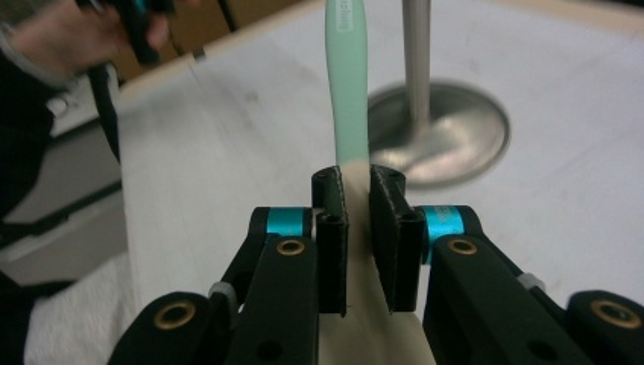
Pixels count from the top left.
Q1. is the spot at (315, 92) behind the flat mint-green plastic stick at (347, 84) depth-wise
A1. yes

Q2. Tell me how much more distant the spot at (550, 28) is than the spot at (625, 193). [cm]
A2. 17.6 cm

Q3. Given the spot at (303, 72) and the spot at (451, 123), return the one closer to the camera.
A3. the spot at (451, 123)

Q4. Distance, the flat mint-green plastic stick at (347, 84) to the spot at (104, 44)? [cm]
A4. 31.2 cm

Q5. Say whether the spot at (64, 238) is located less than 200 cm from the camera that shot this.
A5. yes

Q6. Where along the depth axis is the spot at (104, 44), counting from the camera? [cm]
A6. 32.2 cm

